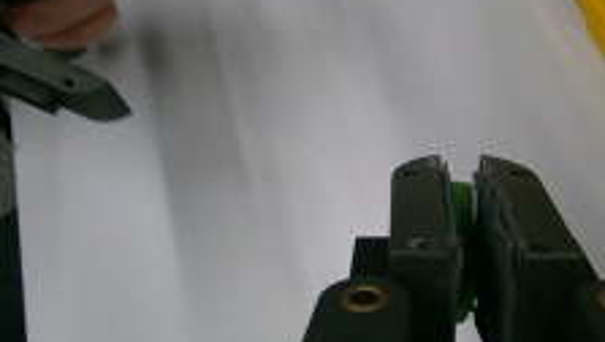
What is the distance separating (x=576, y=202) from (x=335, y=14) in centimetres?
16.7

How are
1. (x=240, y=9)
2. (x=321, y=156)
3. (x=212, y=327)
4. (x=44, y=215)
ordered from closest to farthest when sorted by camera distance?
(x=212, y=327) → (x=321, y=156) → (x=44, y=215) → (x=240, y=9)

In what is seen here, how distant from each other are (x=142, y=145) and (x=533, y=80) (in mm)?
204

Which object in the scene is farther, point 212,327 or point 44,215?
point 44,215

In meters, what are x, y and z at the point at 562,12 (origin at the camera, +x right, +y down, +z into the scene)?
(0.138, -0.085, 0.295)

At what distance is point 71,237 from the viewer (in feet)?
1.020

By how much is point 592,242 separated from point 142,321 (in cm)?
20.3

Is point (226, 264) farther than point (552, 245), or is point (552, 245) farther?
point (226, 264)

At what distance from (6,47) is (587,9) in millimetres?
247

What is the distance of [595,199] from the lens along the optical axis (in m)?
0.248

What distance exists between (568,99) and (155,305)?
0.714 ft

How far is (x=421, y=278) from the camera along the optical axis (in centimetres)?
6.8

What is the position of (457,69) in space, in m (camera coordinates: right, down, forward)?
(0.080, -0.053, 0.296)

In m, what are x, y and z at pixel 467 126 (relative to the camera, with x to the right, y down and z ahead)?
(0.081, -0.022, 0.281)

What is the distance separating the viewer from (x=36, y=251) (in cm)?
31.0

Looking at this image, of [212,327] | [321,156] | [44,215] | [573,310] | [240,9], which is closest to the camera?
[573,310]

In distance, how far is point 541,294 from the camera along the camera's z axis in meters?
0.067

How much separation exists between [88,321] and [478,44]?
0.760 ft

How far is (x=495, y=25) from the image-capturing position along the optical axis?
0.990ft

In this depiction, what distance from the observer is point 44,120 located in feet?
1.142

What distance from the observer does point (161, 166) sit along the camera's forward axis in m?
0.315

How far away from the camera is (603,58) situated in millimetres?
277

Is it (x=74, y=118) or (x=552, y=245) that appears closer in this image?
(x=552, y=245)
